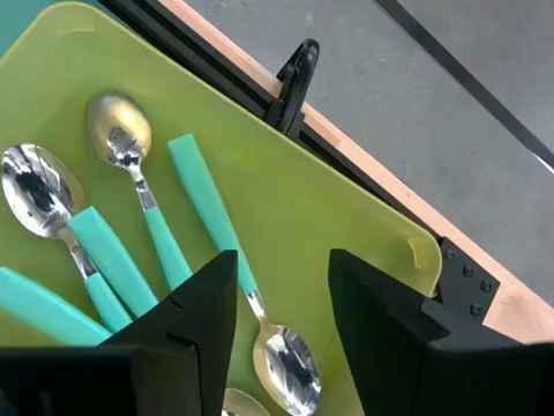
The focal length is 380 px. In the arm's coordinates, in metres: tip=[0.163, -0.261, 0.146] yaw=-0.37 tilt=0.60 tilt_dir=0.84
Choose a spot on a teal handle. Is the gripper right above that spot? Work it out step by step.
Teal handle: at (193, 171)
Going straight down, the gripper lands at: (222, 279)
Gap right in the picture: about -0.023 m
Gap up in the picture: about 0.065 m
Picture right, in the arm's axes = (cos(yaw), sin(yaw)) = (cos(-0.37), sin(-0.37)) = (0.932, -0.362)
Picture up, in the arm's axes = (-sin(yaw), cos(yaw)) = (0.362, 0.932)
Move = gap right * picture right + gap up * picture up = -0.023 * (0.932, -0.362) + 0.065 * (0.362, 0.932) = (0.002, 0.069) m
Goal = tip + move = (0.163, -0.261) + (0.002, 0.069) = (0.165, -0.192) m
Distance to move = sqrt(0.002^2 + 0.069^2) = 0.069 m
Lined up (within 0.02 m)? 0.069 >= 0.02, so no
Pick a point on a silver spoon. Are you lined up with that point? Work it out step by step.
Silver spoon: at (42, 188)
Going straight down, the gripper lands at: (222, 279)
Gap right in the picture: about -0.105 m
Gap up in the picture: about 0.046 m
Picture right, in the arm's axes = (cos(yaw), sin(yaw)) = (cos(-0.37), sin(-0.37)) = (0.932, -0.362)
Picture up, in the arm's axes = (-sin(yaw), cos(yaw)) = (0.362, 0.932)
Move = gap right * picture right + gap up * picture up = -0.105 * (0.932, -0.362) + 0.046 * (0.362, 0.932) = (-0.081, 0.081) m
Goal = tip + move = (0.163, -0.261) + (-0.081, 0.081) = (0.082, -0.180) m
Distance to move = sqrt((-0.081)^2 + 0.081^2) = 0.115 m
Lined up (within 0.02 m)? 0.115 >= 0.02, so no
